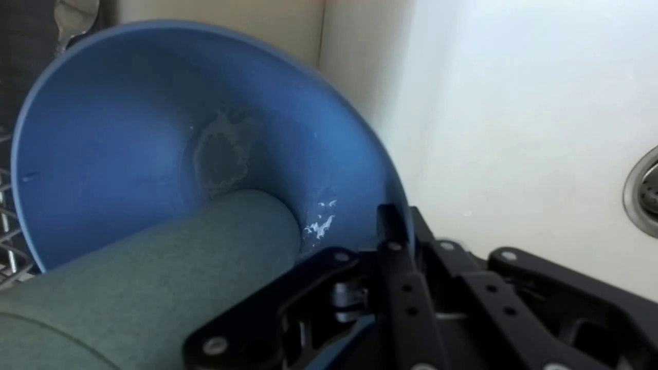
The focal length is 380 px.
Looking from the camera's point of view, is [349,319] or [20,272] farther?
[20,272]

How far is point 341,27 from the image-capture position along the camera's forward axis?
205 millimetres

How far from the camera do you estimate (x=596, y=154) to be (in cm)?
36.1

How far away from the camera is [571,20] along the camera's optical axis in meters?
0.32

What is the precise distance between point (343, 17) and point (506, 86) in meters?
0.22

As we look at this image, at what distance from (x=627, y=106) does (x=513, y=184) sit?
116 millimetres

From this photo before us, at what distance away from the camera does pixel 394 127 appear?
386 mm

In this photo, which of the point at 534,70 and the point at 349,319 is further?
the point at 534,70

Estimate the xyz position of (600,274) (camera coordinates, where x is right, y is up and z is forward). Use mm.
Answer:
(289, -94, 404)

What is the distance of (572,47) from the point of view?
0.33m

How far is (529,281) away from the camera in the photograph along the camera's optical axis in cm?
11.1

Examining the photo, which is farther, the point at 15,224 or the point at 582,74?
the point at 582,74

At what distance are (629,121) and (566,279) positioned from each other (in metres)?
0.32

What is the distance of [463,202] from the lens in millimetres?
406

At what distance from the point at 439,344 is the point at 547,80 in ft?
1.14

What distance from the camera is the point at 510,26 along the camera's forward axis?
0.34m

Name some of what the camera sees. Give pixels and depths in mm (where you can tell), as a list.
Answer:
- sink basin (514, 113): 363 mm
- blue bowl (133, 113)

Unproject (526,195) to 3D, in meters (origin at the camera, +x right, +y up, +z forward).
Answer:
(0.202, -0.008, 0.390)
